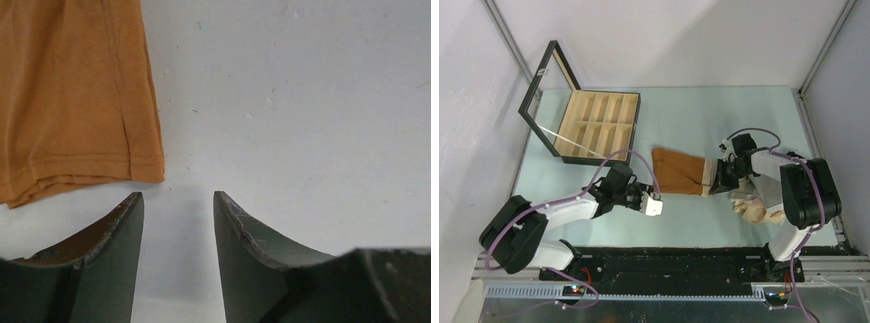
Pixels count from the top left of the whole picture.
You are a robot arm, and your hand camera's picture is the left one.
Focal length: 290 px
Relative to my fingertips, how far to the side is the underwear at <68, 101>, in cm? Looks like 8.1 cm left.
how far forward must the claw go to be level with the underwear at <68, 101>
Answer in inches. About 3.6 in.
